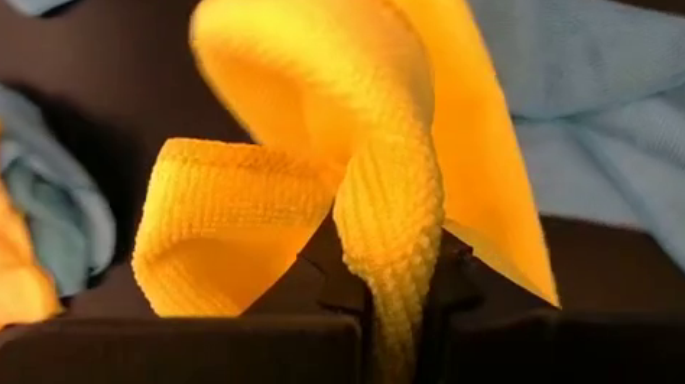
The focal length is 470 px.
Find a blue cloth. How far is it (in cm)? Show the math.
Pixel: (645, 94)
Edges: (571, 216), (663, 13)
Span in pixels = sqrt((663 - 571)**2 + (216 - 13)**2) = 223 px
Real span ~ 10.8 cm
Distance from the camera = focal length * real span / span in pixels = 470 * 10.8 / 223 = 22.8 cm
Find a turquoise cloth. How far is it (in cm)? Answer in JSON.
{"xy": [57, 198], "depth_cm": 36.7}
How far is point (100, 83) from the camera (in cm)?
39.0
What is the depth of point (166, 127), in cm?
36.3
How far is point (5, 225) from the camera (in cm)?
37.6
